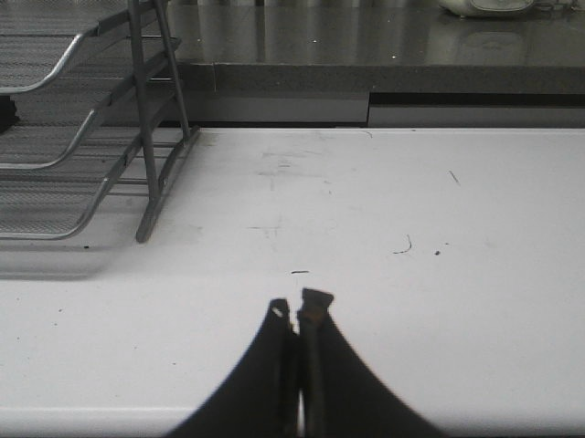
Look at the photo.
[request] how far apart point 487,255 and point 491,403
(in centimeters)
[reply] My estimate is 16.3 cm.
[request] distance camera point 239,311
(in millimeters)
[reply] 351 mm or so.
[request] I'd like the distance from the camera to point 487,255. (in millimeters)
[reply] It's 414 mm away.
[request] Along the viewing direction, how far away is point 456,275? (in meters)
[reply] 0.389 m, roughly.
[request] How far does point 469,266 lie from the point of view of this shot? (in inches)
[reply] 15.7 in, roughly.
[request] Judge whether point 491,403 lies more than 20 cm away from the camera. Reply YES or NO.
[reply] YES
